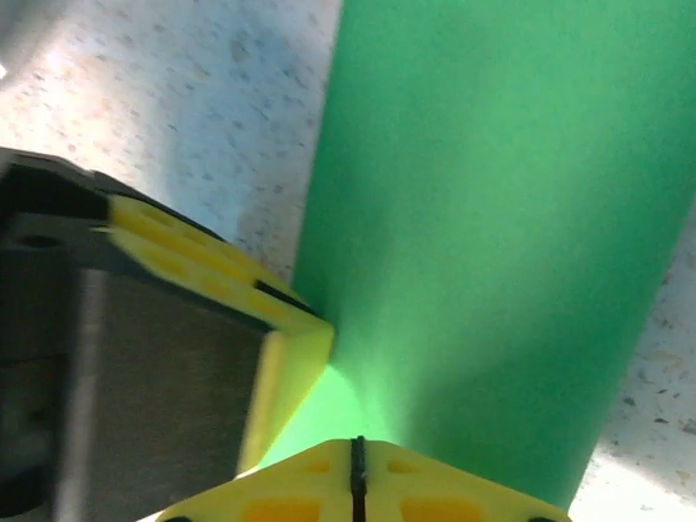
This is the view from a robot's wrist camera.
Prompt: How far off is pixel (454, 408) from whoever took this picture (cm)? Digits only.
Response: 11.7

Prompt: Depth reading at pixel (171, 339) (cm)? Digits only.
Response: 8.8

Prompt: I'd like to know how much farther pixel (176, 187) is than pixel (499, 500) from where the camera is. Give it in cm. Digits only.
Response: 10.5

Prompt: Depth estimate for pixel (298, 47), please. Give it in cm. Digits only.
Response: 13.7

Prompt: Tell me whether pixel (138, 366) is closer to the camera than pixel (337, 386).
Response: yes

